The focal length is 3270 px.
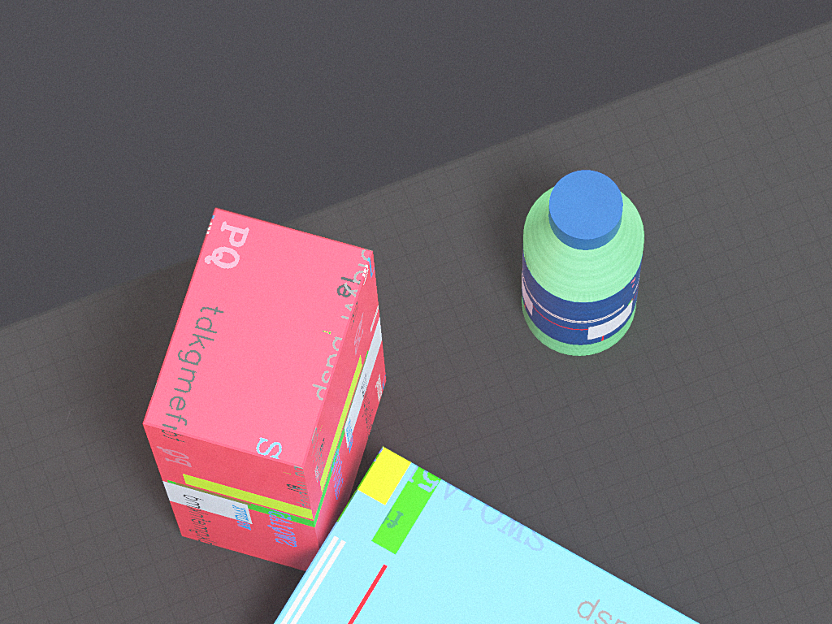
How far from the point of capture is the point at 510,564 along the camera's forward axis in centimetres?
133.7

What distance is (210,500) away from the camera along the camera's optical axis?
4.372 feet

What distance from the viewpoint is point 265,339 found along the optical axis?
1258mm

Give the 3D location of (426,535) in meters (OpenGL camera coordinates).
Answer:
(0.004, -0.092, -1.341)

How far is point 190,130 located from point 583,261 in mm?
897

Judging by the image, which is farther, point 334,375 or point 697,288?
point 697,288

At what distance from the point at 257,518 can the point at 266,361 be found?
0.346 feet

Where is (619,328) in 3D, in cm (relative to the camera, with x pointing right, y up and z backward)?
(8.8, -0.7, -141.4)

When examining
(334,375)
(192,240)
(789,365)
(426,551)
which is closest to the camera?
(334,375)

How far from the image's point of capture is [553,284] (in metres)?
1.35

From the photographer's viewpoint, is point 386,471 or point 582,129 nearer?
point 386,471

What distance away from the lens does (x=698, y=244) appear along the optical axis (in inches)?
56.88

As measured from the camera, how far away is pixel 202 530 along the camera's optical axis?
138.5 centimetres

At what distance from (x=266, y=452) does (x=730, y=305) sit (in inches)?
11.00

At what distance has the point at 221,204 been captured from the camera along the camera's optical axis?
7.162ft

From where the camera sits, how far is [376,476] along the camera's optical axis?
1.35 metres

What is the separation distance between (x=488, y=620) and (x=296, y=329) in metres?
0.16
